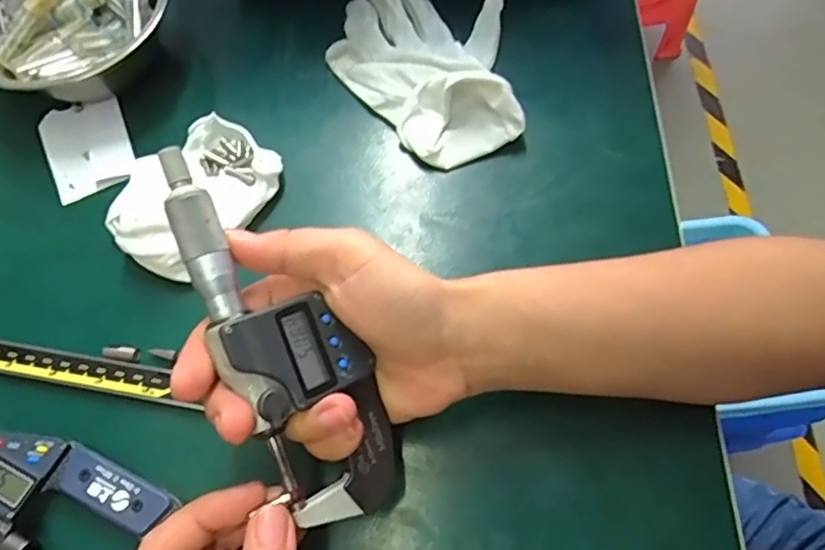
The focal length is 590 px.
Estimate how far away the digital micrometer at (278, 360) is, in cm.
22.3
